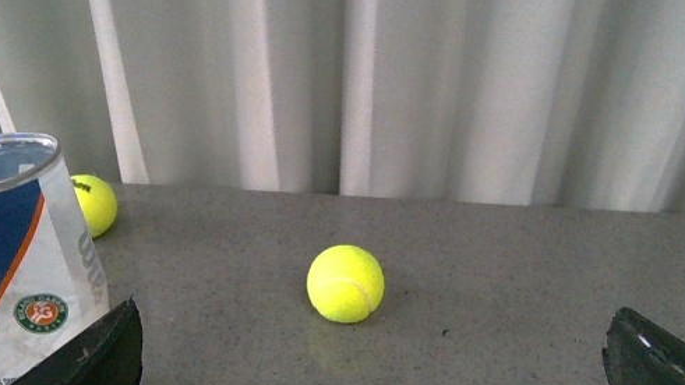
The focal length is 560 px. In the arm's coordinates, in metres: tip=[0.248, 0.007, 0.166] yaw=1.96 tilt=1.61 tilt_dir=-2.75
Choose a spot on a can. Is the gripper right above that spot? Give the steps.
Can: pixel (4, 251)
Going straight down, the gripper lands: below the picture
Gap right in the picture ≈ -0.181 m
Gap up in the picture ≈ 0.168 m
Picture right, in the arm's axes = (cos(yaw), sin(yaw)) = (cos(1.96), sin(1.96)) = (-0.379, 0.925)
Picture up, in the arm's axes = (-sin(yaw), cos(yaw)) = (-0.925, -0.379)
Move = gap right × picture right + gap up × picture up = -0.181 × (-0.379, 0.925) + 0.168 × (-0.925, -0.379) = (-0.087, -0.231) m
Goal = tip + move = (0.248, 0.007) + (-0.087, -0.231) = (0.161, -0.224) m
Length of the move = √((-0.087)² + (-0.231)²) = 0.247 m
Lined up (within 0.02 m)? 0.247 ≥ 0.02, so no
